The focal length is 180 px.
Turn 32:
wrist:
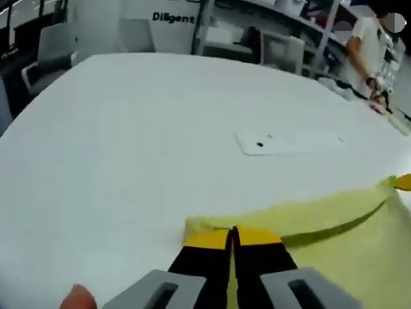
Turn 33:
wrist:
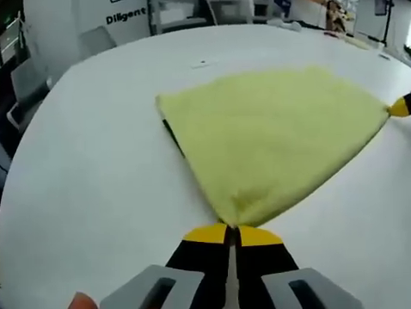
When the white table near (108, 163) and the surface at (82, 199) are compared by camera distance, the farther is the white table near (108, 163).
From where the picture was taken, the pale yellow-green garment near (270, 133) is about 179 mm away.
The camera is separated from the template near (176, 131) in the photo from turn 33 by 203 mm.
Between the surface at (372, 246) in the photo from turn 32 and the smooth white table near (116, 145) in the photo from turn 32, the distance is 339 mm.
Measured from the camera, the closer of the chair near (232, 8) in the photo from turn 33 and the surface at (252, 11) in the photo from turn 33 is the chair near (232, 8) in the photo from turn 33.
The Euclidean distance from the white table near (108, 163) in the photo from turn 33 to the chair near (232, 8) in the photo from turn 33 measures 1502 mm.
